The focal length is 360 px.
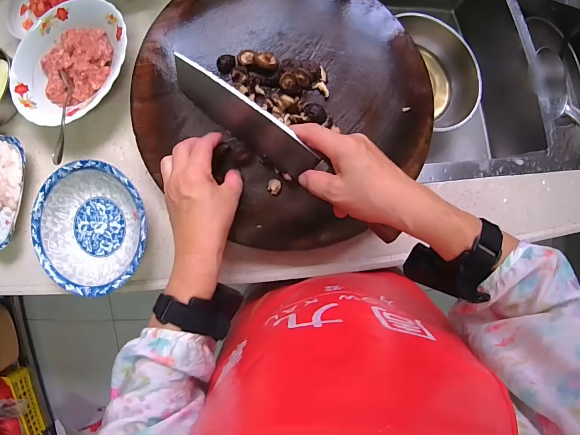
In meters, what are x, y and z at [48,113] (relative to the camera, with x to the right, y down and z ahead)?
(-0.326, -0.148, 0.402)

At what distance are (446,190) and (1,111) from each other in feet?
2.293

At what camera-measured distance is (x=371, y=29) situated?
0.432 meters

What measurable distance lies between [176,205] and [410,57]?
35.4cm

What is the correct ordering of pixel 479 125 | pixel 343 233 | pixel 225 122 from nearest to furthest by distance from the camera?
pixel 225 122 < pixel 343 233 < pixel 479 125

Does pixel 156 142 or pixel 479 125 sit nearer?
pixel 156 142

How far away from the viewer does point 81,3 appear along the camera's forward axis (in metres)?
0.392

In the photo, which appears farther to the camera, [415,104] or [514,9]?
[514,9]

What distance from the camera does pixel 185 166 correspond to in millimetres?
341

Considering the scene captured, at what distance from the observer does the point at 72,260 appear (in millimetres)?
430

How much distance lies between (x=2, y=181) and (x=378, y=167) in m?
0.511

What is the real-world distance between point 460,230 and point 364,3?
0.344 meters

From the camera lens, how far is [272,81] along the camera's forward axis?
1.332ft

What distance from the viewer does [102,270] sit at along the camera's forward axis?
432 mm

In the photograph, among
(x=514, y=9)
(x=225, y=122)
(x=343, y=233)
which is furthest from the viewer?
(x=514, y=9)

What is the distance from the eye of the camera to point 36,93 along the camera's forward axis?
0.407 meters

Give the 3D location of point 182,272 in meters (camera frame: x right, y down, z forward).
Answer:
(-0.101, 0.052, 0.329)

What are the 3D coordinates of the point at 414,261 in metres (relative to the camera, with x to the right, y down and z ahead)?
(0.124, 0.042, 0.340)

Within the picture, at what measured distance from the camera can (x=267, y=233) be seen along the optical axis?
432mm

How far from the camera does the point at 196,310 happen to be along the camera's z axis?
32.0cm

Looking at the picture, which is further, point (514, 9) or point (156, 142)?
point (514, 9)

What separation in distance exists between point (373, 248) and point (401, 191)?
0.194m

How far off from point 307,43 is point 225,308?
1.098ft
